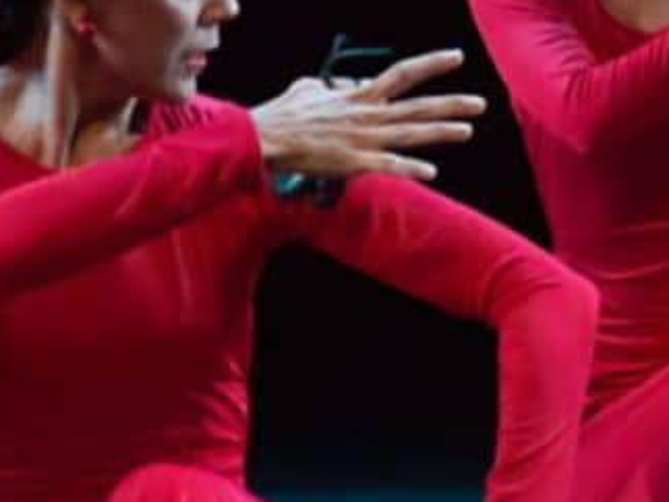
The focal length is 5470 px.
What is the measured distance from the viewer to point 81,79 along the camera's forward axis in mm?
4335

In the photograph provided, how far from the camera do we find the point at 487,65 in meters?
12.1

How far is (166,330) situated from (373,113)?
0.41 metres

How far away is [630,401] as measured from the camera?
6083 mm

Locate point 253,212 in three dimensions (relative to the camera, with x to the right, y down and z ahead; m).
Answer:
(-0.06, -0.03, 4.13)

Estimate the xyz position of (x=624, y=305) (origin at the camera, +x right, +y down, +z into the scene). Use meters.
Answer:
(0.32, 0.06, 6.13)

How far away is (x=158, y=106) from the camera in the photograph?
443cm

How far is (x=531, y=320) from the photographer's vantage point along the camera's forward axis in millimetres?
3800

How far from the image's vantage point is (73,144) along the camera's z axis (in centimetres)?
436

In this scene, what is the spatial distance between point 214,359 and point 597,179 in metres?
1.97

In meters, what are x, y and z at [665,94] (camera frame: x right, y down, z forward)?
(0.34, -0.16, 5.64)

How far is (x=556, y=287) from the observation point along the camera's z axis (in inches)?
150

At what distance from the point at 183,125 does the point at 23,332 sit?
13.0 inches

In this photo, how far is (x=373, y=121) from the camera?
3.81 metres

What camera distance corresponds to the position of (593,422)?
20.2 ft
